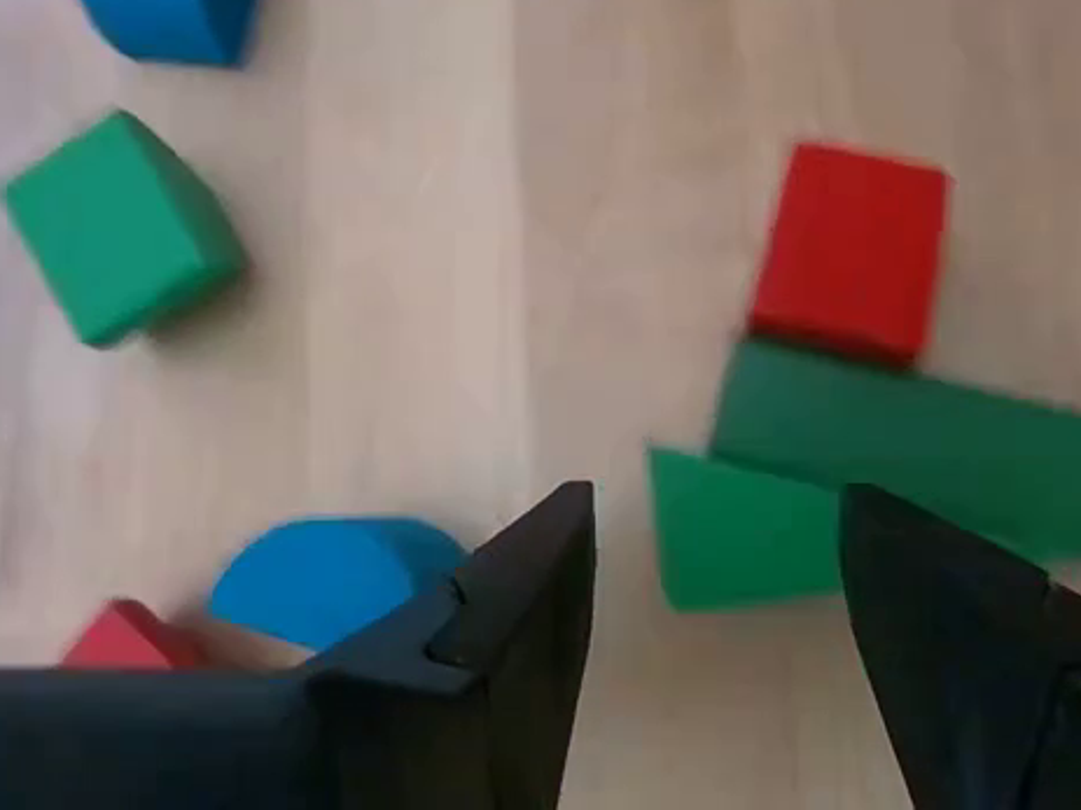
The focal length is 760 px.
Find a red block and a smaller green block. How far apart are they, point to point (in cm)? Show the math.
Red block: at (846, 283), depth ≈ 12.4 cm
Smaller green block: at (748, 521), depth ≈ 11.5 cm
Difference across the image ≈ 4.1 cm
Depth difference = 12.4 − 11.5 = 0.9 cm
Distance = √(difference across the image² + depth difference²) = √(4.1² + 0.9²) = 4.2 cm
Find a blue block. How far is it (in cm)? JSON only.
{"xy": [328, 573], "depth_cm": 11.9}
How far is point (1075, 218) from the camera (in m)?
0.14
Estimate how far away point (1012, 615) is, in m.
0.07
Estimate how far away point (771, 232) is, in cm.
12.8
